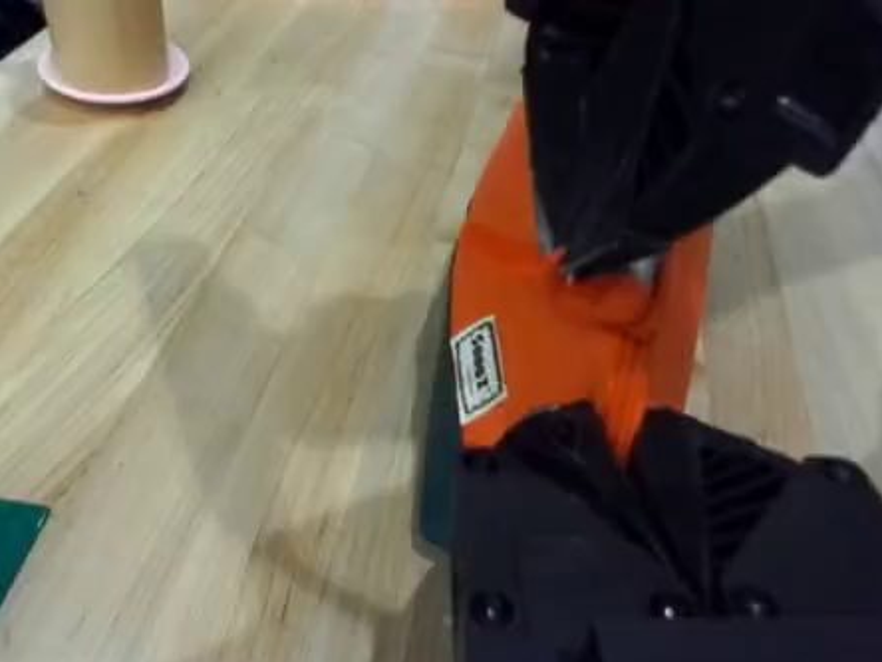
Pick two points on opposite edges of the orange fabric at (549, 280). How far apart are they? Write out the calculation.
True size ≈ 7.9 cm
Edges: (454, 271), (703, 295)
Apparent size = √((703 − 454)² + (295 − 271)²) = 250 px
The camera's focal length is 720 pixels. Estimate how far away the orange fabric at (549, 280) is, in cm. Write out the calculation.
Depth = focal length × true size / apparent size = 720 × 7.9 / 250 = 22.8 cm
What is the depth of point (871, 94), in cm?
13.0
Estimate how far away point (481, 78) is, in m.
0.48
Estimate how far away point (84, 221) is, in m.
0.33
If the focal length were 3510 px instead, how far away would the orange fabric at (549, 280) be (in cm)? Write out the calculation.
Depth = focal length × true size / apparent size = 3510 × 7.9 / 250 = 110.9 cm
